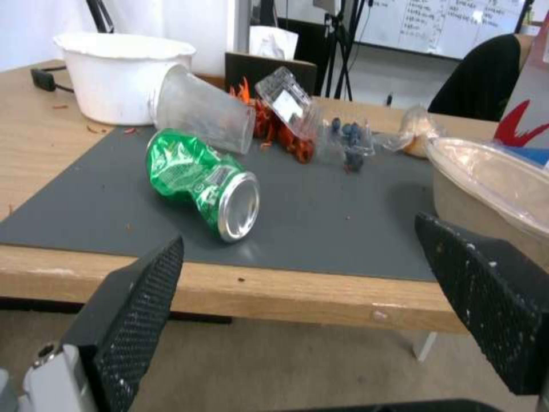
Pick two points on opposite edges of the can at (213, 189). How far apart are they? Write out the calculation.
Physical size ≈ 14.3 cm
Endpoints: (149, 141), (255, 220)
Apparent size = √((255 − 149)² + (220 − 141)²) = 132 px
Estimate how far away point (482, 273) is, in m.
0.081
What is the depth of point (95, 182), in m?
0.330
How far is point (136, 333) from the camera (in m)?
0.082
